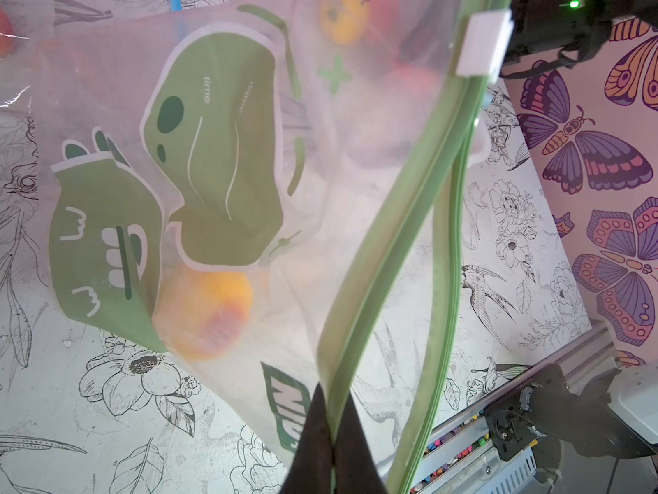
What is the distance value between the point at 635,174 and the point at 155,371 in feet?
2.666

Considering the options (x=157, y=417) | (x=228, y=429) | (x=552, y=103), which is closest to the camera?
(x=157, y=417)

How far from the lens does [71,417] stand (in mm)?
252

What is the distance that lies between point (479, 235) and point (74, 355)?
579mm

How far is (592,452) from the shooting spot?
0.349 meters

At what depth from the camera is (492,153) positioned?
0.577m

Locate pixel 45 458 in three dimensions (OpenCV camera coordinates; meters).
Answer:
(-0.239, 0.167, 0.241)

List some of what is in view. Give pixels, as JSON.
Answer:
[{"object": "yellow-orange peach", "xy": [204, 312]}]

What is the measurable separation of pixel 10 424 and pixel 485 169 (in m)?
0.727

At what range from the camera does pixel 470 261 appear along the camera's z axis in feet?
1.581

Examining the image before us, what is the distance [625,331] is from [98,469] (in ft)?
2.831

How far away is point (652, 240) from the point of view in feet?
1.628

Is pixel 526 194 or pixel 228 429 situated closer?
pixel 228 429

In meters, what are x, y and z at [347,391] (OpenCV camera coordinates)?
(0.006, 0.042, 0.087)

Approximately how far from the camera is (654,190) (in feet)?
1.587

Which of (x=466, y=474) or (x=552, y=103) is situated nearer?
(x=466, y=474)

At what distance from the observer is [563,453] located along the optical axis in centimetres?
46.7

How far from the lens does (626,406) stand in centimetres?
30.8
